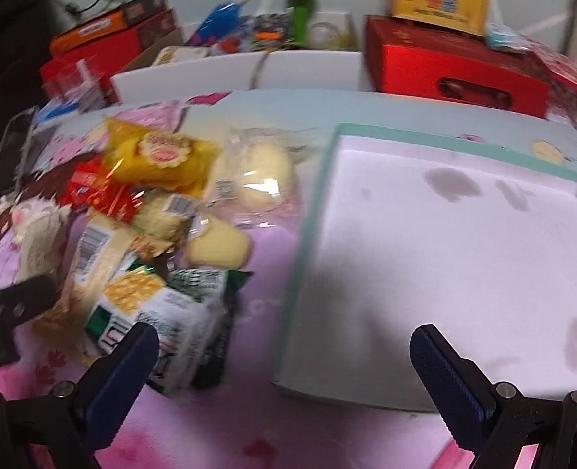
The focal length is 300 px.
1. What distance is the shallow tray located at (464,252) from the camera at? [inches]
Roughly 8 inches from the viewpoint.
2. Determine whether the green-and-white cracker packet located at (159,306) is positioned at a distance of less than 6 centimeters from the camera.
no
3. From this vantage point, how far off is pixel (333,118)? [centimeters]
It's about 32 centimeters away.
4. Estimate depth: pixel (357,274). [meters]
That's 0.20 meters.
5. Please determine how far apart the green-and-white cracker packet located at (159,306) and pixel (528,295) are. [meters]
That's roughly 0.25 meters.
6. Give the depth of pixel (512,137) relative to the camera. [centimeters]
About 29 centimeters.
